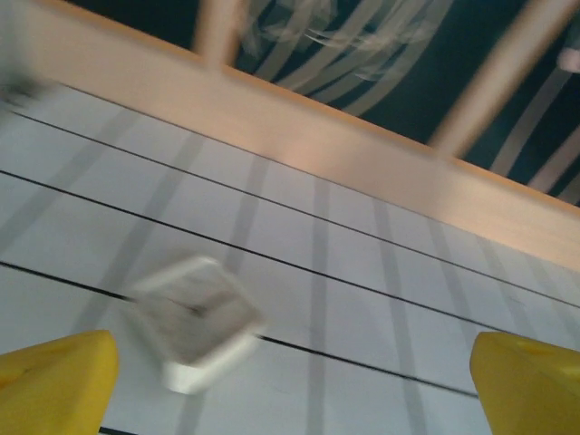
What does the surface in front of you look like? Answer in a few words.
White with thin dark lines
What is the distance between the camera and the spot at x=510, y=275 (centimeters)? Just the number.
56.5
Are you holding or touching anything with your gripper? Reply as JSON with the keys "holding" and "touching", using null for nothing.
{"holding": null, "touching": null}
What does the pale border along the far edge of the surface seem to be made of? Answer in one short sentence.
It looks like it is made of wood.
